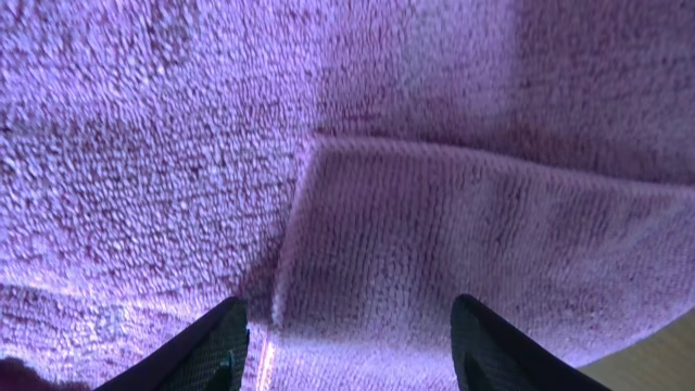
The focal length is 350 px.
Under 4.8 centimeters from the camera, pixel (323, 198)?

no

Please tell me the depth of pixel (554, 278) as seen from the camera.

Depth: 11.0 centimeters.

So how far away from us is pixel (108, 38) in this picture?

Roughly 8.7 centimeters.

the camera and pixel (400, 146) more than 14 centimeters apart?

no

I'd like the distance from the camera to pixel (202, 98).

Maybe 9.3 centimeters.

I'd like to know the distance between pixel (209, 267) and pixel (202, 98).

They're about 5.0 centimeters apart.

